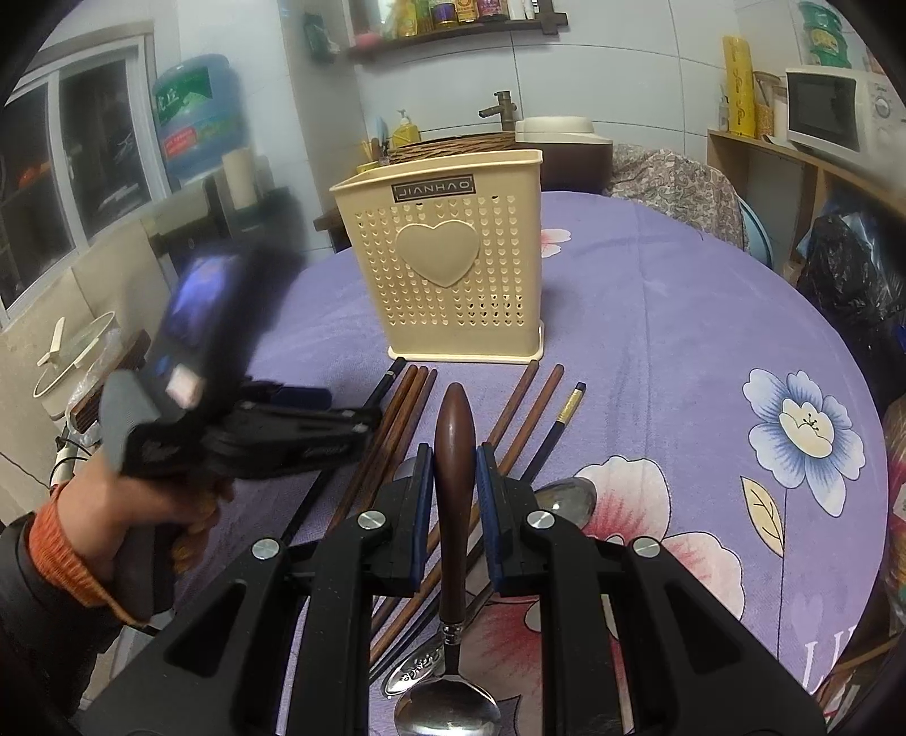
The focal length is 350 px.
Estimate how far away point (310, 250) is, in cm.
103.5
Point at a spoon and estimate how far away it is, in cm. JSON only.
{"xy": [571, 499], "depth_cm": 17.6}
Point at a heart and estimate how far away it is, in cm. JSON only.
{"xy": [441, 254], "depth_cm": 22.3}
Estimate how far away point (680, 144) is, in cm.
84.9
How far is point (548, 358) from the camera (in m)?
0.270
